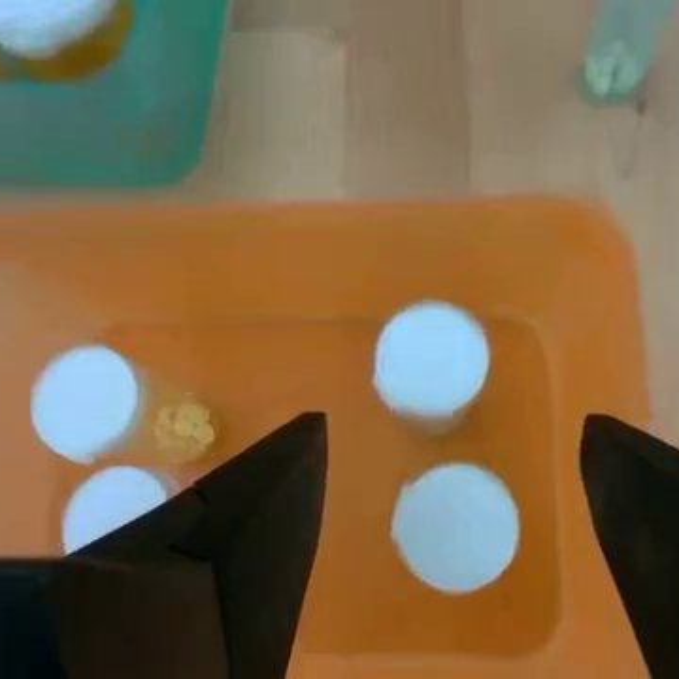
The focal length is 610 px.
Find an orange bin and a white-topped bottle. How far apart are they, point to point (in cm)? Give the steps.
Orange bin: pixel (244, 298), depth: about 20.2 cm
White-topped bottle: pixel (432, 347), depth: about 14.1 cm
Difference in the image plane: about 6.1 cm
Depth difference = 20.2 - 14.1 = 6.1 cm
Distance = sqrt(difference in the image plane^2 + depth difference^2) = sqrt(6.1^2 + 6.1^2) = 8.6 cm
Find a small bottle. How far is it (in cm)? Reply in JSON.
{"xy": [63, 34], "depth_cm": 17.5}
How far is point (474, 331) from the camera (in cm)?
14.1
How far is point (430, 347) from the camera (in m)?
0.141
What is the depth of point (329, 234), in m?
0.160
